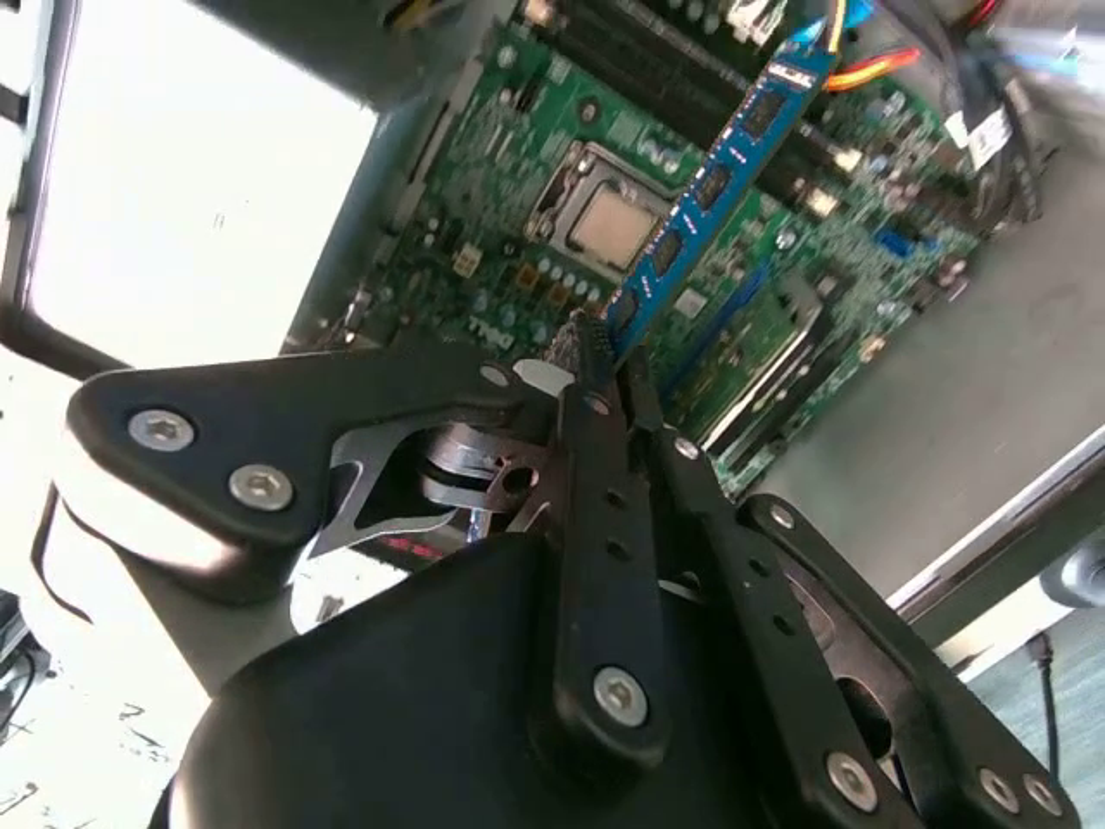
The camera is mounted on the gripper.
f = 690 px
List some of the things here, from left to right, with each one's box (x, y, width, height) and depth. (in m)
green computer motherboard: [354, 21, 623, 473], 0.325 m
black RAM slot: [756, 155, 52, 57], 0.313 m
black RAM slot: [780, 123, 71, 58], 0.296 m

